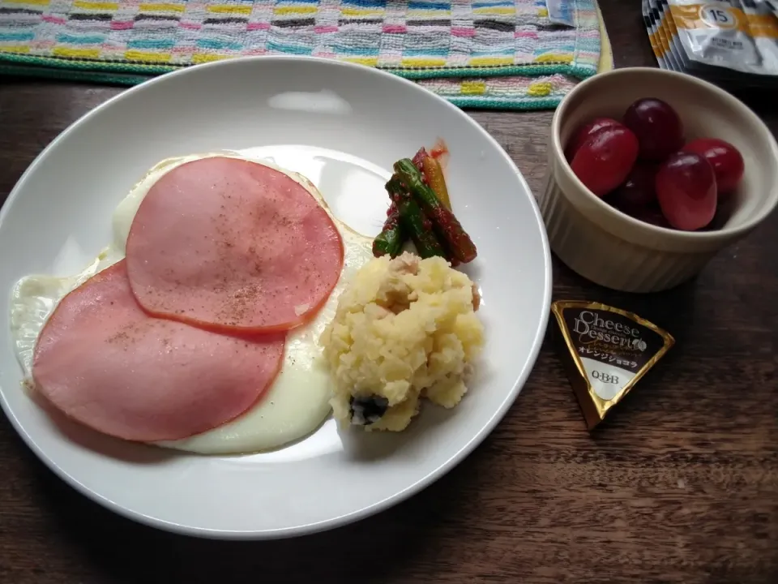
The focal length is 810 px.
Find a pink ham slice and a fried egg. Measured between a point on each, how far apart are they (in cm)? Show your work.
Pink ham slice: pixel (144, 365), depth ≈ 30.8 cm
Fried egg: pixel (302, 341), depth ≈ 32.5 cm
Difference across the image ≈ 5.9 cm
Depth difference = 32.5 - 30.8 = 1.7 cm
Distance = sqrt(difference across the image^2 + depth difference^2) = sqrt(5.9^2 + 1.7^2) = 6.1 cm
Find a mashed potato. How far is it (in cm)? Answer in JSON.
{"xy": [402, 341], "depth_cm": 28.7}
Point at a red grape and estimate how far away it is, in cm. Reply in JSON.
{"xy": [686, 191], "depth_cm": 31.1}
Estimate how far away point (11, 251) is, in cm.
33.5
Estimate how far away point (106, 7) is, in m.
0.446
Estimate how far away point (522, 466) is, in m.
0.316
